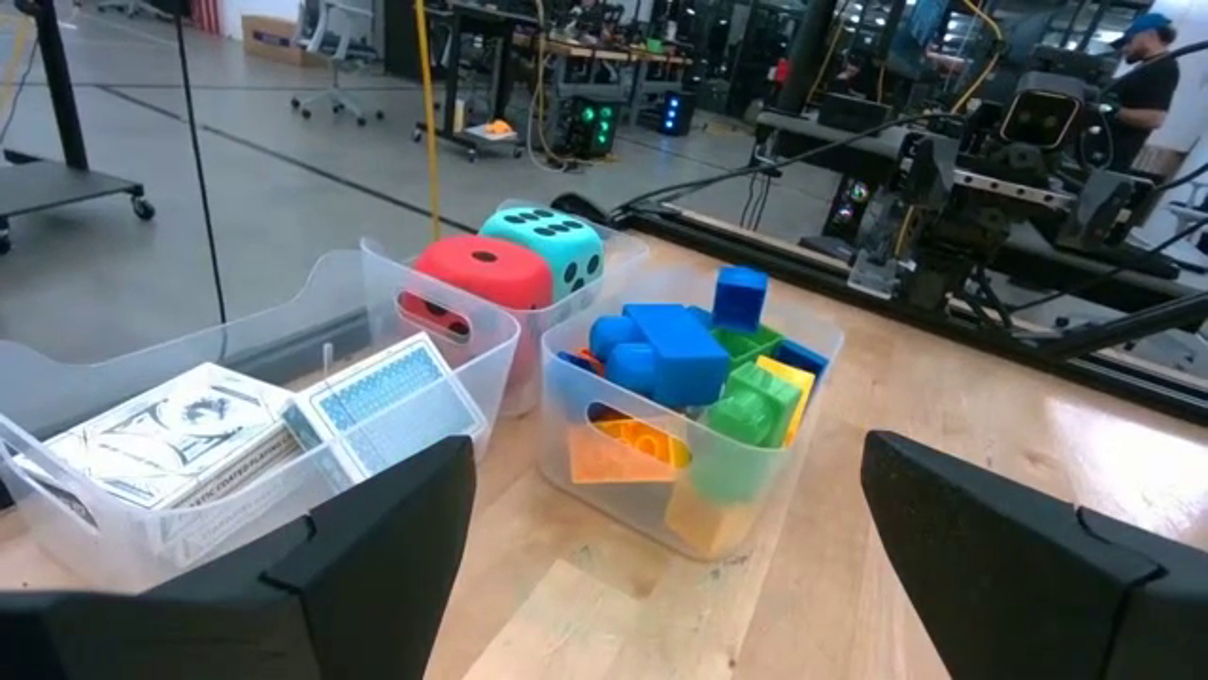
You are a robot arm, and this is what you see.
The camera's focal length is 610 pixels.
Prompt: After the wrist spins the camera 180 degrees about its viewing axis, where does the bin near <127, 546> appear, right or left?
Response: right

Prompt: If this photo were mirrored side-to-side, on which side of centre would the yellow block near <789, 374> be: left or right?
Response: left

